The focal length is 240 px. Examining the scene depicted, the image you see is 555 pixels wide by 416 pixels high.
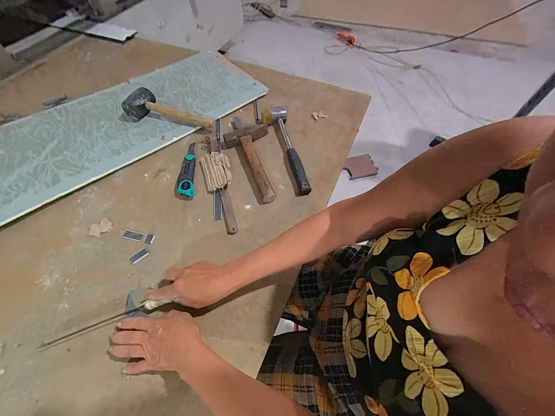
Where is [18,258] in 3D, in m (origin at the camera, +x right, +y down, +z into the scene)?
(-0.527, 0.103, 0.496)

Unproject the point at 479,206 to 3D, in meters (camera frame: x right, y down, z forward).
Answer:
(0.168, -0.001, 0.203)

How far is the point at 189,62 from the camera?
833 mm

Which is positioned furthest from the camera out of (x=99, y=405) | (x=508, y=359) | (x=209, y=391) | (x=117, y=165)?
(x=117, y=165)

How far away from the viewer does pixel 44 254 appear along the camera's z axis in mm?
506

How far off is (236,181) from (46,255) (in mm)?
424

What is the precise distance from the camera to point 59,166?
0.59m

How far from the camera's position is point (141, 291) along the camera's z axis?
464 millimetres

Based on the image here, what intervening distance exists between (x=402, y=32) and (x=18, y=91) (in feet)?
7.43

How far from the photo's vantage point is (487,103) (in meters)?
1.49

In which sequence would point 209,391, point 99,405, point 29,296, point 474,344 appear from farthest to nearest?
point 29,296 → point 99,405 → point 209,391 → point 474,344

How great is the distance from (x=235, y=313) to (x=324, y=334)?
16.4cm

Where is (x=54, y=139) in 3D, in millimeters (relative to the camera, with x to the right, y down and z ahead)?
(-578, -177, 631)

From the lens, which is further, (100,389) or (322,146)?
(322,146)

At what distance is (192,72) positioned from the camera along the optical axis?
0.82 metres

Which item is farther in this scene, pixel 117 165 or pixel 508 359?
pixel 117 165

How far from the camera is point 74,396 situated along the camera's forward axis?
385 millimetres

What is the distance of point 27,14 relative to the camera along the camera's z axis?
101.1cm

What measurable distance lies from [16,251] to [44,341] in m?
0.21

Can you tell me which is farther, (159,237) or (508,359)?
(159,237)

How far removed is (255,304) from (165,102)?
653 millimetres

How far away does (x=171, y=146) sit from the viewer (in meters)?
0.66

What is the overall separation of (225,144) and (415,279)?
0.56m
